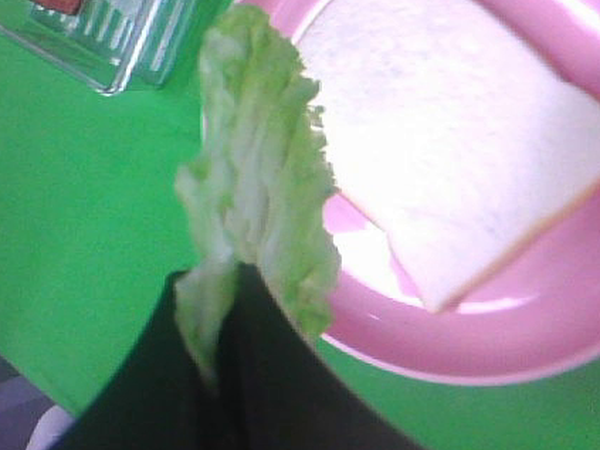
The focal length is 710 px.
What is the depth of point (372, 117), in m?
0.316
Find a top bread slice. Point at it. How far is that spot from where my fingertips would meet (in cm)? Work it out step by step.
Where the fingertips would meet: at (201, 319), depth ≈ 12.0 cm
Top bread slice: at (463, 146), depth ≈ 29.6 cm
Forward = object depth - fingertip depth = 29.6 - 12.0 = 17.6 cm
Right of the fingertips ≈ 10.9 cm
Down from the fingertips ≈ -2.6 cm
Distance = √(forward² + right² + down²) = √(17.6² + 10.9² + (-2.6)²) = 20.9 cm
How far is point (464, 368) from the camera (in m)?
0.291
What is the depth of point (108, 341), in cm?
41.9
